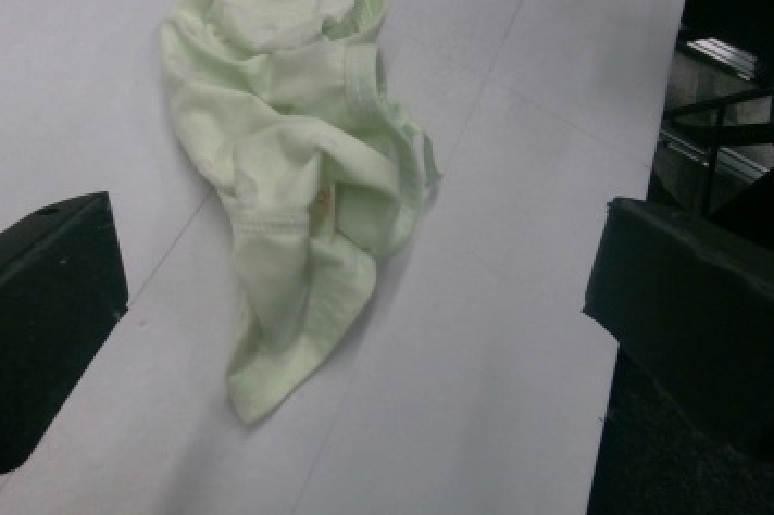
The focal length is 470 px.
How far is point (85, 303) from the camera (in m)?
0.078
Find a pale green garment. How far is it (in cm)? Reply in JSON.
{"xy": [296, 135], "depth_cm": 15.8}
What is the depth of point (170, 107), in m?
0.207
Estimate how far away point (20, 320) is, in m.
0.064
